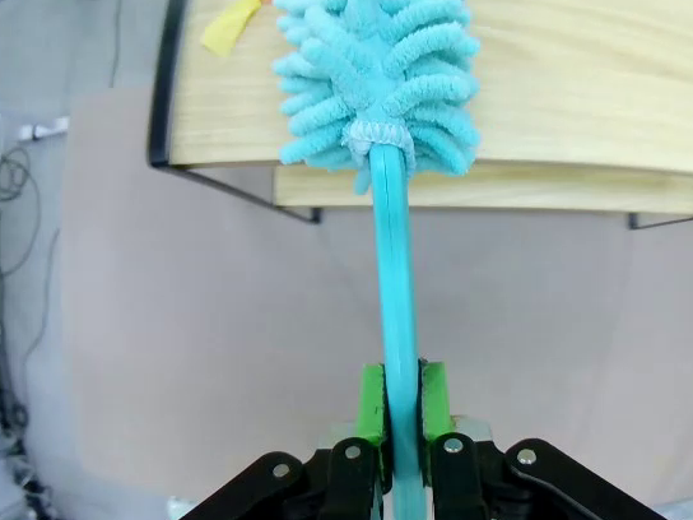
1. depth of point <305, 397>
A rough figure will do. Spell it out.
fifty-six centimetres
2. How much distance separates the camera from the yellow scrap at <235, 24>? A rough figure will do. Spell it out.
twenty-one centimetres
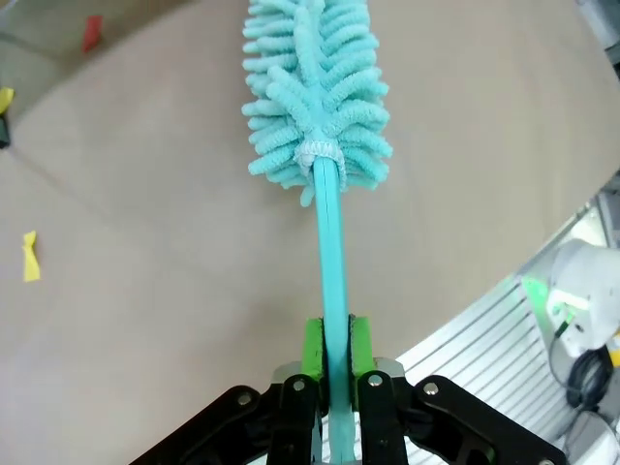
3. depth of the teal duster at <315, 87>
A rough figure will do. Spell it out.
fourteen centimetres
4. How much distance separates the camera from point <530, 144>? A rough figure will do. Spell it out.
thirty-five centimetres
